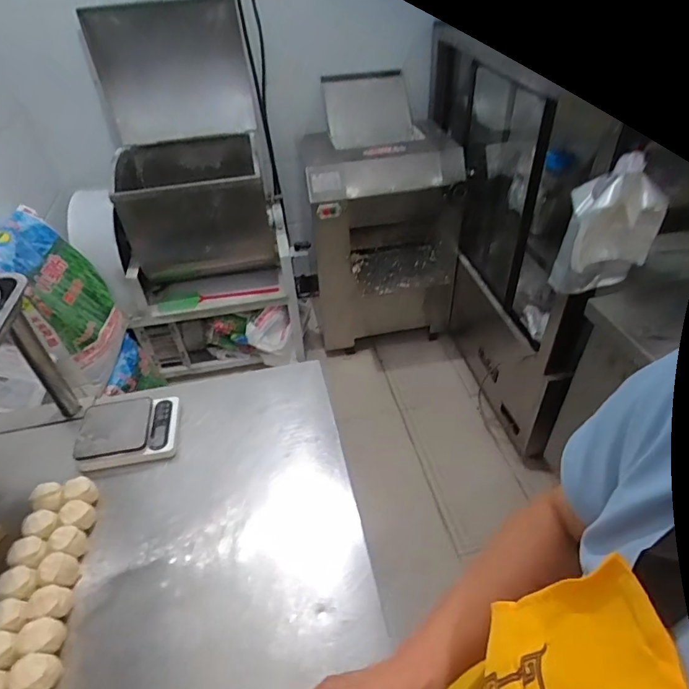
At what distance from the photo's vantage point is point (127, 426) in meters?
0.880

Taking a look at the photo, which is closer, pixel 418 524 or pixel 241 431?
pixel 241 431

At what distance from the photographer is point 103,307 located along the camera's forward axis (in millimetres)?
1470

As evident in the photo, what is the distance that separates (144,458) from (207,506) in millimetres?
162

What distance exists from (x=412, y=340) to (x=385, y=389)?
0.294m

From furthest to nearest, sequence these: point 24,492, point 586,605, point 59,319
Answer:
1. point 59,319
2. point 24,492
3. point 586,605

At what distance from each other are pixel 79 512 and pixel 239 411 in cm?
30.8

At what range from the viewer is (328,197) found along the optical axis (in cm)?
162.6

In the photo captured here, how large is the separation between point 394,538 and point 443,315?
0.857 meters

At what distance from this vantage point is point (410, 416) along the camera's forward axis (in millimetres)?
1833

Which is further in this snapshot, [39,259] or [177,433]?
[39,259]

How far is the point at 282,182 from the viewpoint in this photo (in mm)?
1915

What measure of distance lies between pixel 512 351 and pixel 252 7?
1.891m

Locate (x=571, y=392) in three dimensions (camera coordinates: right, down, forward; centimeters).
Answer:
(62.1, 13.2, 131.1)

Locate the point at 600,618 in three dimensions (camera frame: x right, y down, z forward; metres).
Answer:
(0.132, 0.142, 0.248)

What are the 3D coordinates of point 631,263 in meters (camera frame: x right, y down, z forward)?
(0.657, -0.186, 1.090)

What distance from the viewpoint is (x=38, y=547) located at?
0.707 meters

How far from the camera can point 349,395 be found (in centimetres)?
183.6

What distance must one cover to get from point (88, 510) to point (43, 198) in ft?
4.846

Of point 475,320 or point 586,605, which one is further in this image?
point 475,320

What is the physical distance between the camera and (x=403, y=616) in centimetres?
153.0

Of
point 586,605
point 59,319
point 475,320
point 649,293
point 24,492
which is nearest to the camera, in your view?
point 586,605

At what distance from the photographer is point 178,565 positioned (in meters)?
0.700
